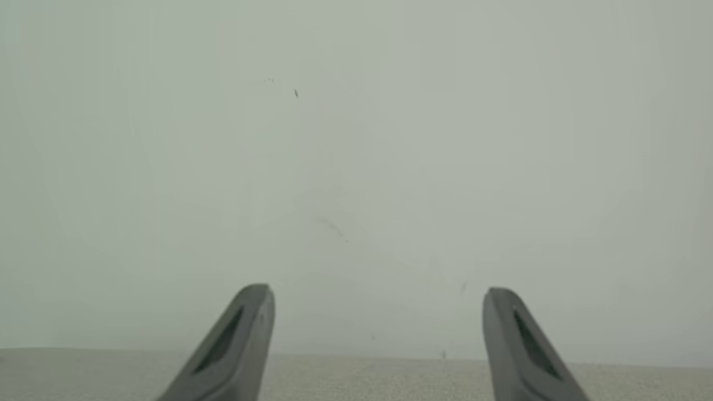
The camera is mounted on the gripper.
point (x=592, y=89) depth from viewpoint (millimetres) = 529
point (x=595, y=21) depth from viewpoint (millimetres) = 515
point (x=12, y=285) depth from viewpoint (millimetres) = 825
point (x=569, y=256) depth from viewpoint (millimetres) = 575
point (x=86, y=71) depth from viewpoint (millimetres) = 695
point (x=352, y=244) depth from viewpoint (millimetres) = 646
